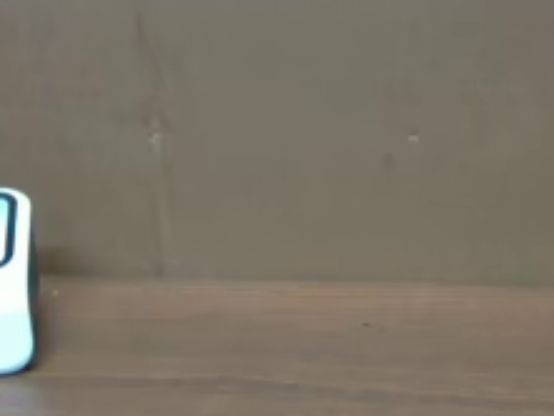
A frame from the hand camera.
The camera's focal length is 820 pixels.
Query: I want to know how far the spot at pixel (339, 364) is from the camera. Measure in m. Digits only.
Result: 0.509
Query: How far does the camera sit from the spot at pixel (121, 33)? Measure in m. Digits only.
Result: 0.601
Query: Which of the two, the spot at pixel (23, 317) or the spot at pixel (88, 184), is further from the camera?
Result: spot at pixel (88, 184)
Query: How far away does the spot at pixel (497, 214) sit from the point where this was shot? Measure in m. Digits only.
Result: 0.602
